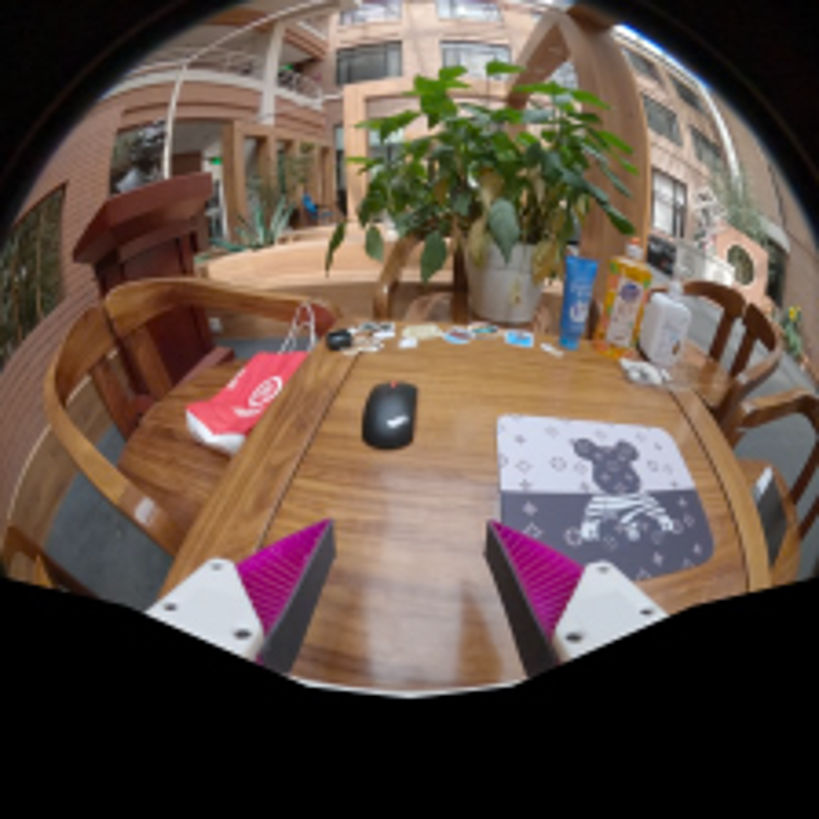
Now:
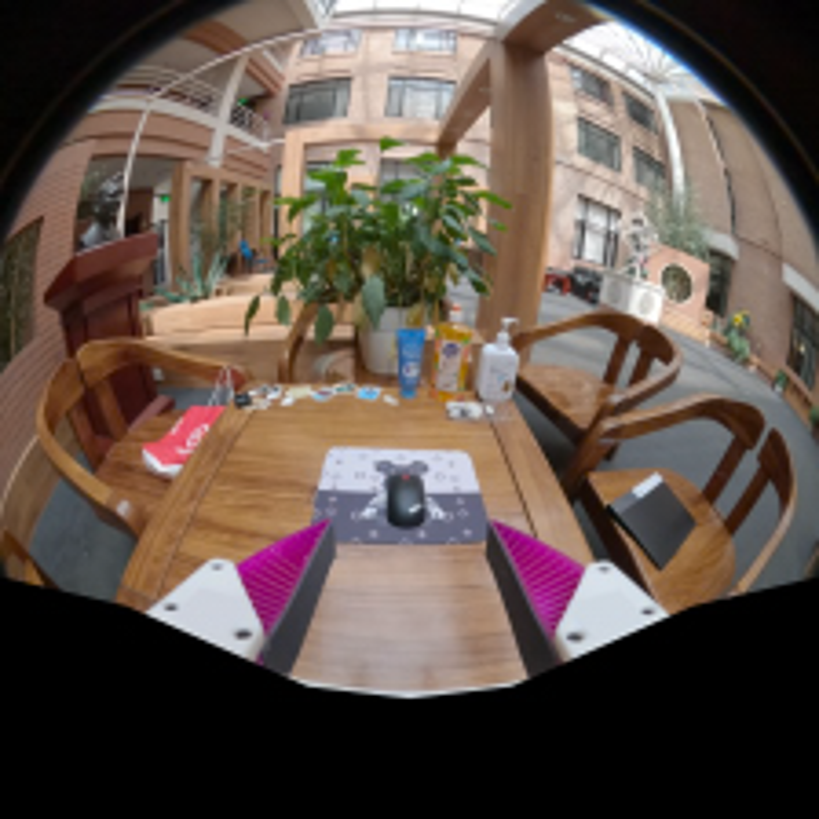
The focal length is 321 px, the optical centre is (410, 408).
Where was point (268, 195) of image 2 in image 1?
[329, 152]
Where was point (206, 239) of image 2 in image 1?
[265, 193]
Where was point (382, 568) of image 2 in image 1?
hidden
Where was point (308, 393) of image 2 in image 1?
[436, 333]
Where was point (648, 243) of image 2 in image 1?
[717, 220]
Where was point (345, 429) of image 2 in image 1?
[508, 387]
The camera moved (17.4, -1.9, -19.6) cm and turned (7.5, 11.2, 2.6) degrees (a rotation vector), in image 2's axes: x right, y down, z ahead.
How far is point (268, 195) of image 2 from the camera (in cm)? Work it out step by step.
In image 1: (329, 152)
Lens distortion: too large to triangulate
Depth by eye ≈ 594.8 cm
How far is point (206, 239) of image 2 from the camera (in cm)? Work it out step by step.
In image 1: (265, 193)
Lens distortion: too large to triangulate
Depth by eye ≈ 444.8 cm
